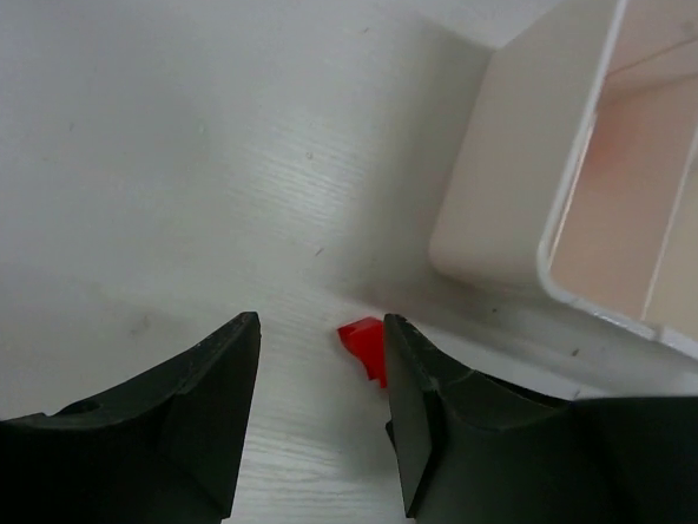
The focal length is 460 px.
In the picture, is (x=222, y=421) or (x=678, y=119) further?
(x=678, y=119)

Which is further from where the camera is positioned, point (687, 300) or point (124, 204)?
point (687, 300)

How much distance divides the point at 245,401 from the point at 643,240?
19.7 centimetres

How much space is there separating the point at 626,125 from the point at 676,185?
0.053 meters

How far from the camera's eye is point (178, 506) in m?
0.075

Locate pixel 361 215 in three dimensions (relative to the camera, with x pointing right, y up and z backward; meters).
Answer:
(0.006, 0.023, -0.227)

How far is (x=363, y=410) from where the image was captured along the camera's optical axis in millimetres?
232

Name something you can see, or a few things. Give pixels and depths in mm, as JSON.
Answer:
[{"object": "red lego", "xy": [366, 342], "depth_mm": 216}]

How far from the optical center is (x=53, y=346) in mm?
180

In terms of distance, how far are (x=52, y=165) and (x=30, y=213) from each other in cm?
2.0

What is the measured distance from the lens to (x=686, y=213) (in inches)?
11.49

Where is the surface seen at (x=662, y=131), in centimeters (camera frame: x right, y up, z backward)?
(15.5, 6.5, -22.9)

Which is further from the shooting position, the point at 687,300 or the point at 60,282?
the point at 687,300

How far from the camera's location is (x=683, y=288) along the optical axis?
27.7 centimetres

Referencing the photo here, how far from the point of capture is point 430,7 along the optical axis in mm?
237

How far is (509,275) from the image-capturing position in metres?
0.170

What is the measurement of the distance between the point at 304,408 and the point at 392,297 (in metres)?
0.070

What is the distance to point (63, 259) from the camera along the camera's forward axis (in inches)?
7.08
